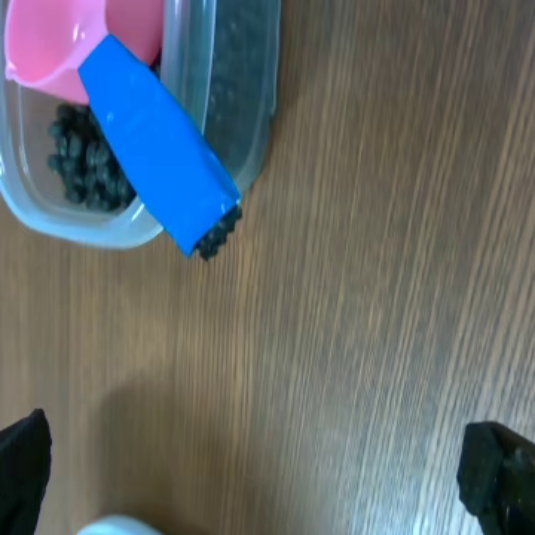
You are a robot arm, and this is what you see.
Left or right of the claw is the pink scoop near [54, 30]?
left

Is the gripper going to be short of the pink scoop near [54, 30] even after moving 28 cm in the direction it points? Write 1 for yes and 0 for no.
0

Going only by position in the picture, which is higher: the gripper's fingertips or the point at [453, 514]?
the gripper's fingertips

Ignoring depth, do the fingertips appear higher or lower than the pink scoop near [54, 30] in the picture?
lower

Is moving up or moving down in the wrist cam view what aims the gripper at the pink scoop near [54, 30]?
up

